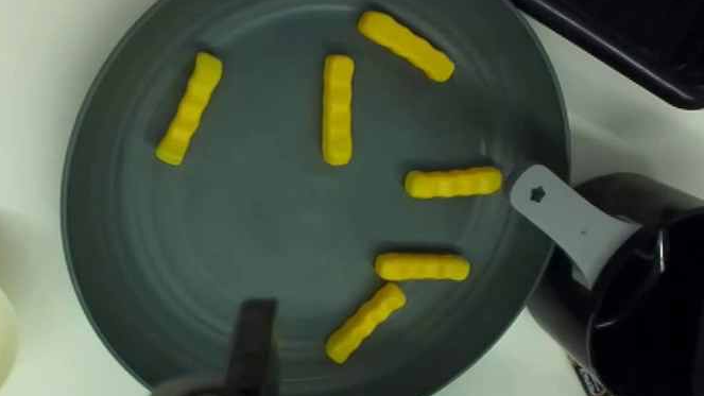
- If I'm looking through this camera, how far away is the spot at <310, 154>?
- ~39.1 centimeters.
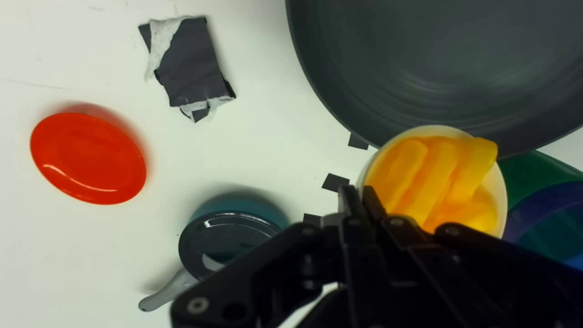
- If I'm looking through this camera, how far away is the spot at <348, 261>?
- ~9.7 centimeters.
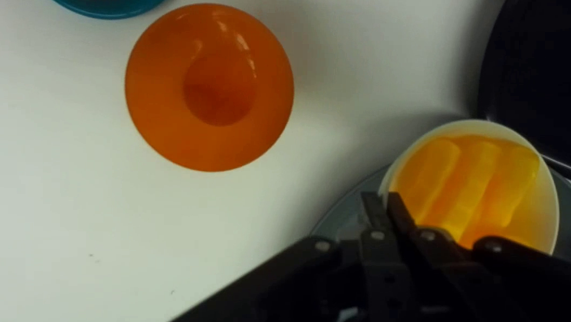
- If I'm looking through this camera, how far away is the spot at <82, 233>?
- ~27.3 centimeters.
